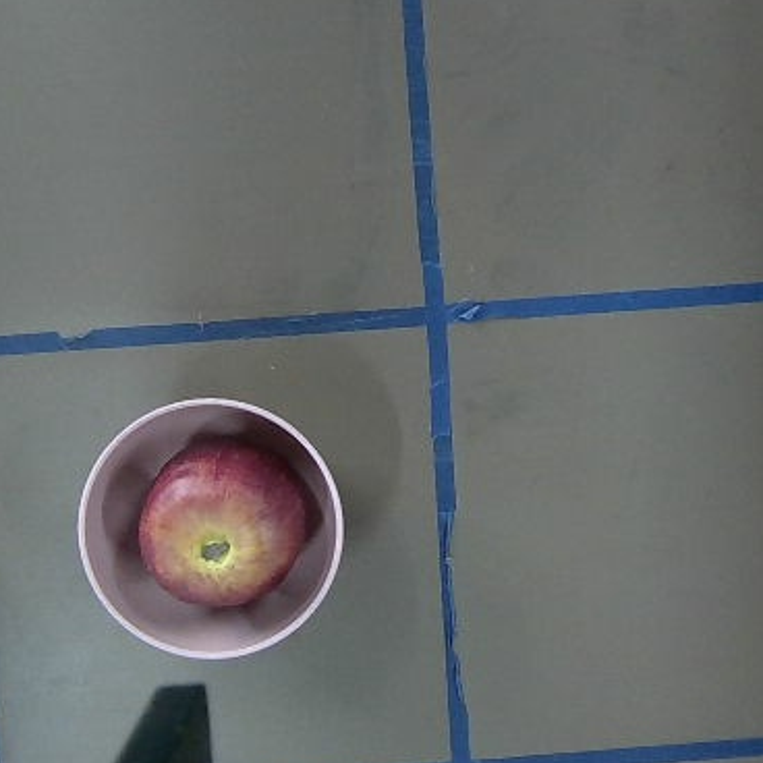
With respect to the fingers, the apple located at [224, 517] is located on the left.
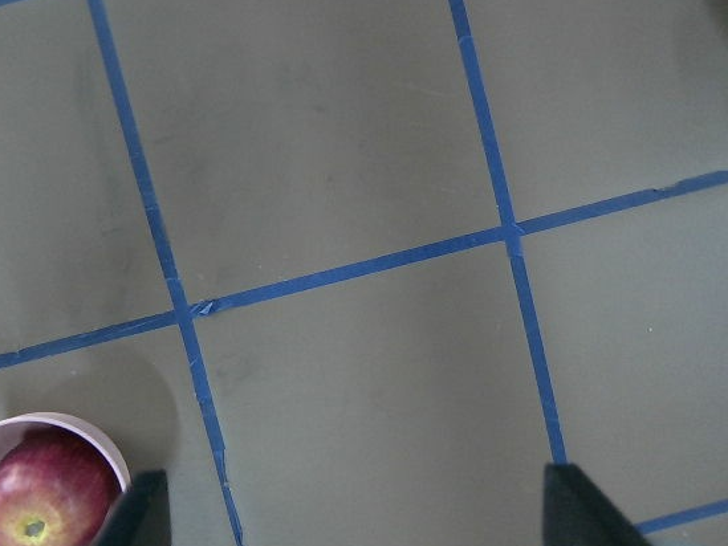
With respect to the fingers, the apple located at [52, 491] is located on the left.
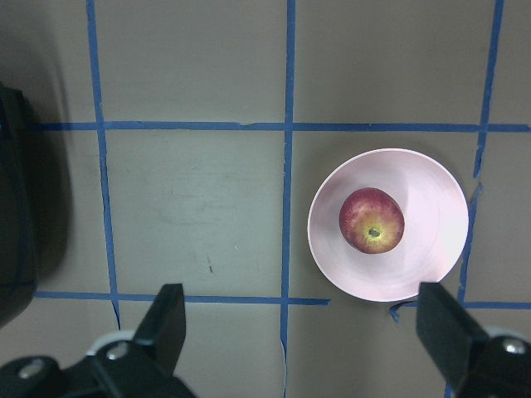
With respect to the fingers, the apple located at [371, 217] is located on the right.
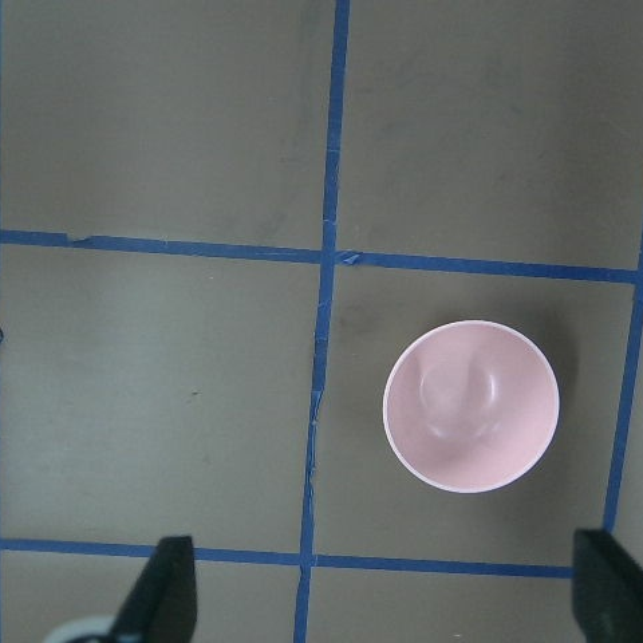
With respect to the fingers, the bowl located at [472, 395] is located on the right.
